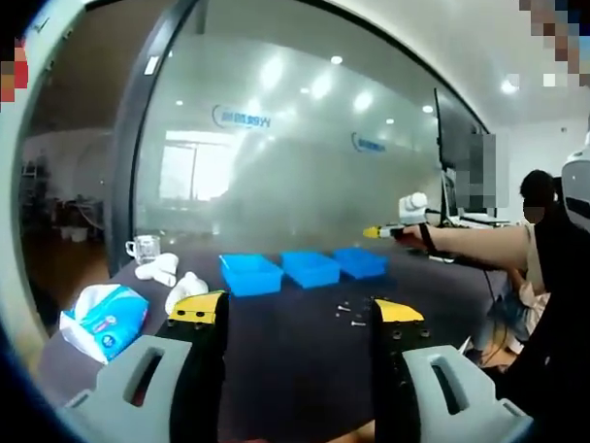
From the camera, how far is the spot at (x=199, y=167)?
677 mm
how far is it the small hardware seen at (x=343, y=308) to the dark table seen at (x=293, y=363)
185 mm
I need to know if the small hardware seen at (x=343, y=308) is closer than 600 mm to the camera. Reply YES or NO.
YES
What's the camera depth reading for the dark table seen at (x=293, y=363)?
224 mm
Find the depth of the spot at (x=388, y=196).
1052 mm
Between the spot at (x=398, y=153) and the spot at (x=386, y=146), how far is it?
109 mm
